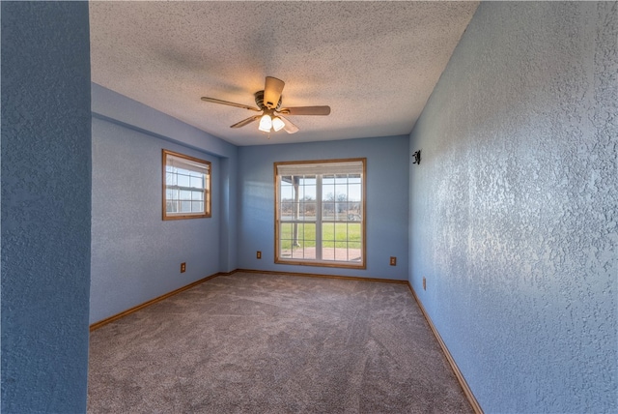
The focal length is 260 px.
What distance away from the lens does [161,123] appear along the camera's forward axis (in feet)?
10.4

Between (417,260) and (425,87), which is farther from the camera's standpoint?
(417,260)

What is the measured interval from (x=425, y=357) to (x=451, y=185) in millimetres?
1369

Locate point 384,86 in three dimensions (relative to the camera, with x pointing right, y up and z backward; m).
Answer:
(0.71, 1.12, -2.46)

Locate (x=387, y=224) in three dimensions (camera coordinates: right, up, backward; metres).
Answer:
(1.26, -0.29, -4.22)

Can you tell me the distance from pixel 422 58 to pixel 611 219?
5.67ft

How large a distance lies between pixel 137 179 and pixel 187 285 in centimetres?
167

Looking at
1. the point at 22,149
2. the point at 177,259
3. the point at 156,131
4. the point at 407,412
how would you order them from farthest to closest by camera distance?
the point at 177,259 > the point at 156,131 > the point at 407,412 > the point at 22,149

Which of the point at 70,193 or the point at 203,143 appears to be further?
the point at 203,143

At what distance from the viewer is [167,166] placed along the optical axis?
3518mm

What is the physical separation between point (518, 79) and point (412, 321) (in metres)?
2.36

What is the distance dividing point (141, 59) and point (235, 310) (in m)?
2.55

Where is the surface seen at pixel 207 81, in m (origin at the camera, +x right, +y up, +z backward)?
(-0.90, 1.11, -2.34)

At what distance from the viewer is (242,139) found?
4.34 m

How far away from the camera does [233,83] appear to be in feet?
7.70

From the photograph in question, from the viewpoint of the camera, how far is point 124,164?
9.52 feet

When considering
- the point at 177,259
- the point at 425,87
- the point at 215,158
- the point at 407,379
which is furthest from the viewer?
the point at 215,158

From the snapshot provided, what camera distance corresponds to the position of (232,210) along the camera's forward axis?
4688mm

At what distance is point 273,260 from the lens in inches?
184

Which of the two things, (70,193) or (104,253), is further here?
(104,253)

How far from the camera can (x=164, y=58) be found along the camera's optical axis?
199 cm

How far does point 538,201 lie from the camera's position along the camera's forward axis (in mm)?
986

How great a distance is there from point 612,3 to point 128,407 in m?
2.73
